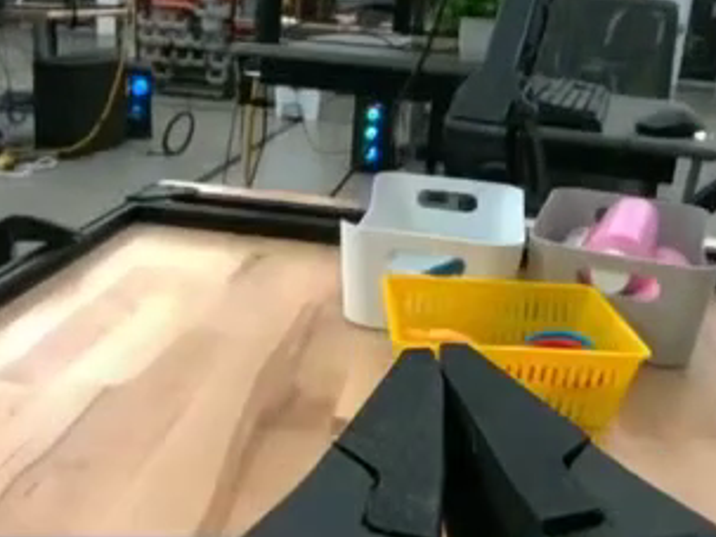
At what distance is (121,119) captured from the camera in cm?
411.6

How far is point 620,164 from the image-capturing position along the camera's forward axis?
1.13 metres

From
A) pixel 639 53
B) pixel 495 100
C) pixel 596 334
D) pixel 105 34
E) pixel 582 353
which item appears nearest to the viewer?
pixel 582 353

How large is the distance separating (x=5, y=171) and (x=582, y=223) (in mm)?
3608

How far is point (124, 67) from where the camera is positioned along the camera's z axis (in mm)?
3993

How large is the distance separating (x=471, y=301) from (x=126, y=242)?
35.9 cm

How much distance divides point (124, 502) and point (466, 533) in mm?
327

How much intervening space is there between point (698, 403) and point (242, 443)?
303 millimetres

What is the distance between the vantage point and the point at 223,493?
0.39 metres

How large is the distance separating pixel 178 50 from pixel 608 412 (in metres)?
4.46

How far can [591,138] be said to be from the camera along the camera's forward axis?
3.662 feet

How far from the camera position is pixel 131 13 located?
14.360 feet

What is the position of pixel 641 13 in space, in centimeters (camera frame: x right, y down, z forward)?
(79.7, -71.8, 211.7)

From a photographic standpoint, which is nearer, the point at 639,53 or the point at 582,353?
the point at 582,353

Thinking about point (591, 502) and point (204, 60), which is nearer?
point (591, 502)

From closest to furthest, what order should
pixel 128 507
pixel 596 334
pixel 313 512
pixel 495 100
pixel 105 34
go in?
pixel 313 512 < pixel 128 507 < pixel 596 334 < pixel 495 100 < pixel 105 34

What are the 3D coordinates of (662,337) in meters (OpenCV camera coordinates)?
(0.220, 0.049, 0.552)

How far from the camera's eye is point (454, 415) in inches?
3.36

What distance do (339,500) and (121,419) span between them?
0.41 meters

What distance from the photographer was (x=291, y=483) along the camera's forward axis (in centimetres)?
39.7

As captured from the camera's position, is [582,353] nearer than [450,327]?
Yes

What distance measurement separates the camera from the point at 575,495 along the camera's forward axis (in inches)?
2.55

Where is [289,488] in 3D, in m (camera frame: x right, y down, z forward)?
(-0.035, 0.112, 0.395)
